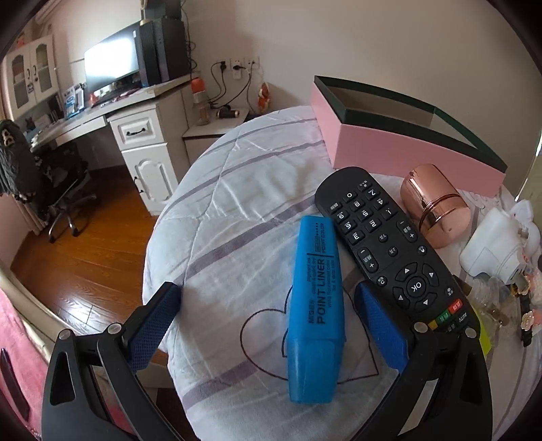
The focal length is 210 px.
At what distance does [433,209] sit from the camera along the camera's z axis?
105 mm

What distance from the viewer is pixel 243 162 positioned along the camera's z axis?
0.603ft

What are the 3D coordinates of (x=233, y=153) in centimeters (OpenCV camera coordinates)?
(-3.3, -7.0, 19.9)

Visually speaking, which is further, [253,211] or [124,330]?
[253,211]

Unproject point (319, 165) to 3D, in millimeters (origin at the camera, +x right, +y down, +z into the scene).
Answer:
(49, -54, 183)

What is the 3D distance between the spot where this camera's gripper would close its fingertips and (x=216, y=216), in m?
0.05

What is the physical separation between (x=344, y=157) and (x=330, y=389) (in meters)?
0.18

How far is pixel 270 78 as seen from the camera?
101.2 cm

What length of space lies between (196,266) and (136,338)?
57 mm

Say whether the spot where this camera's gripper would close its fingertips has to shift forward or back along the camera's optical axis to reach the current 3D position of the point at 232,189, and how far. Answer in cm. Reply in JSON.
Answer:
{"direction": "forward", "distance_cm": 2.6}

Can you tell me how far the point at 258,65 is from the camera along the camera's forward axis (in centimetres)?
95.6

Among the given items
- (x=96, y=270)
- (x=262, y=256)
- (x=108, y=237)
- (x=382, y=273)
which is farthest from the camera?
(x=108, y=237)

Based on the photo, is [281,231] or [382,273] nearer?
[382,273]

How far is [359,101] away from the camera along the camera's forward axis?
1.031ft

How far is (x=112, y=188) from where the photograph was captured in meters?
1.38

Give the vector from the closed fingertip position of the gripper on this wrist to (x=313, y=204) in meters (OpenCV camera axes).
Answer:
(0.034, -0.049, 0.016)

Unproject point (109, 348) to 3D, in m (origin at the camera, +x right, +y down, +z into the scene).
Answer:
(-0.056, 0.045, 0.049)

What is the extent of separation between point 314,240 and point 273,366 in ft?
0.22

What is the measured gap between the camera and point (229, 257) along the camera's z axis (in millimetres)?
116

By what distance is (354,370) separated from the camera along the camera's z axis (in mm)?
72

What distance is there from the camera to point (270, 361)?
0.08 m

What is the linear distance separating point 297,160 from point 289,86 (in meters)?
1.15

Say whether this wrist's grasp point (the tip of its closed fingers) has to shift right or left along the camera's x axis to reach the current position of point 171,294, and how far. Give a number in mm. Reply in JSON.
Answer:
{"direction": "left", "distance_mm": 47}

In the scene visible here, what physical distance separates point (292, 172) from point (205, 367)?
0.15 m

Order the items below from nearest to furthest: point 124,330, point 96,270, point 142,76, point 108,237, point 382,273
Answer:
point 124,330, point 382,273, point 142,76, point 96,270, point 108,237

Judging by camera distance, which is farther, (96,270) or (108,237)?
(108,237)

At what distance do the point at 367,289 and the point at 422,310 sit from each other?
34 millimetres
